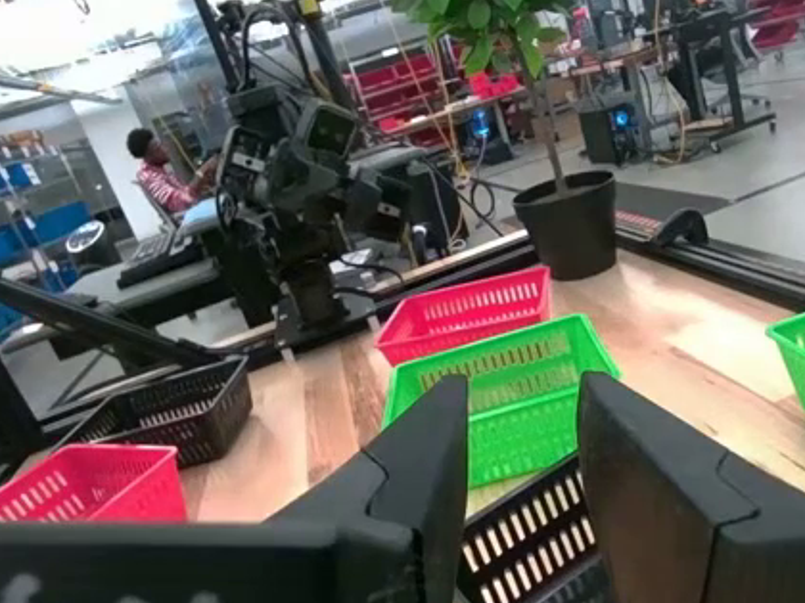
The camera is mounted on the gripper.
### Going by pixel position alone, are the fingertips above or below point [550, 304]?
Below.

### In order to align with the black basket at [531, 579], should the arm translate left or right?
Right.

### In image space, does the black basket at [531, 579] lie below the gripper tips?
Yes.

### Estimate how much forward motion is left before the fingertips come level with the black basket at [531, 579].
About 13.5 centimeters.

